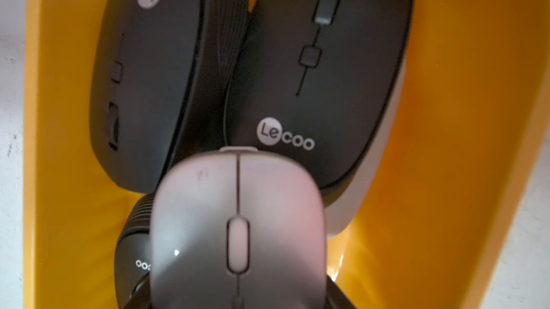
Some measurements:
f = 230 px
How would you describe where the grey mouse is, relative to the fingers, on all three gripper axes?
(A) 3 millimetres to the left, 28 millimetres down, 1 millimetre back (B) 3 millimetres to the left, 28 millimetres up, 1 millimetre back

B

To aim at the black mice, where should the TCP go, across and up or down?
(A) 33 millimetres to the left, 75 millimetres up (B) 33 millimetres to the right, 75 millimetres up (C) 33 millimetres to the left, 75 millimetres down (D) 33 millimetres to the right, 75 millimetres down

A

How far does the TCP still need to travel forward to reach the level of the black mice?
(A) 76 millimetres (B) 12 millimetres (C) 42 millimetres (D) 23 millimetres

D

